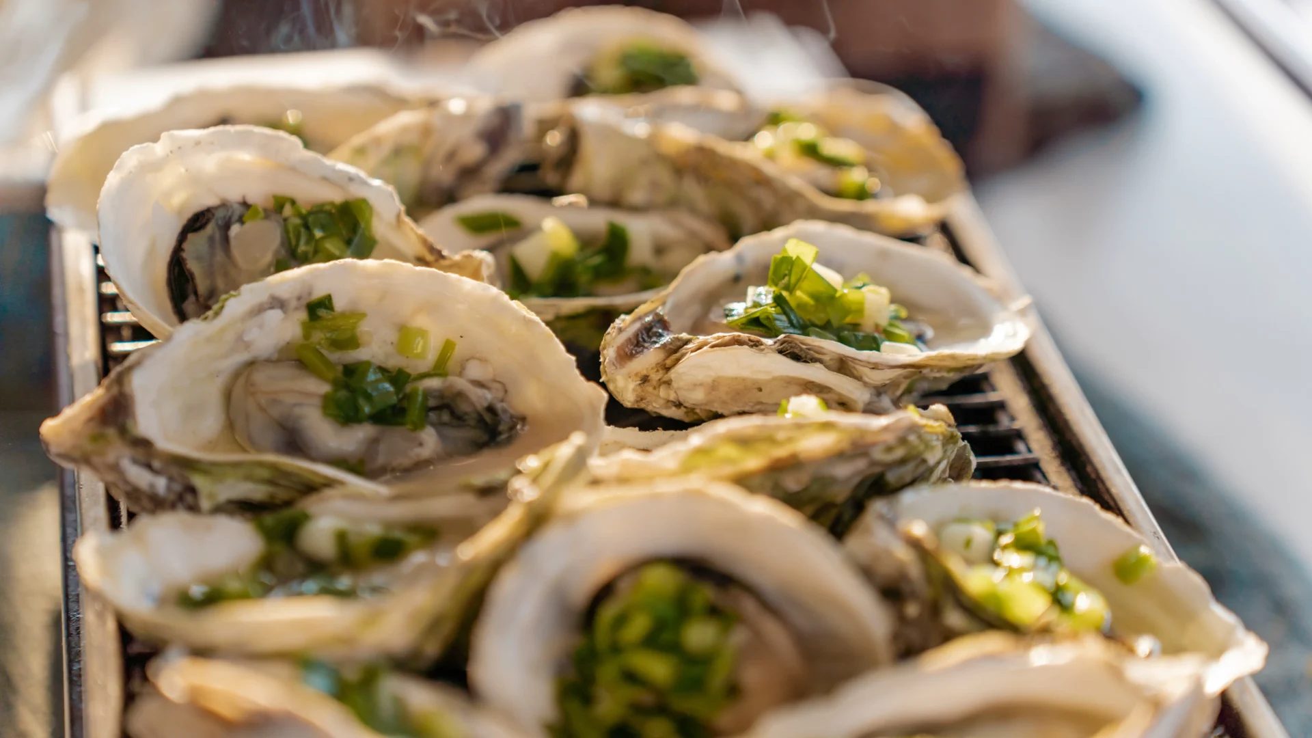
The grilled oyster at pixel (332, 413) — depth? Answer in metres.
~0.278 metres
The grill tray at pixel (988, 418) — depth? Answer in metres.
~0.343 metres
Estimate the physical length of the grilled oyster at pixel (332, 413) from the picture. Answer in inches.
~4.3 inches
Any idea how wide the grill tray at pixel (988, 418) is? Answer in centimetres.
~23.5 centimetres
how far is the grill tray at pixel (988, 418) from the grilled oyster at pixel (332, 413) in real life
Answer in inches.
~6.4 inches
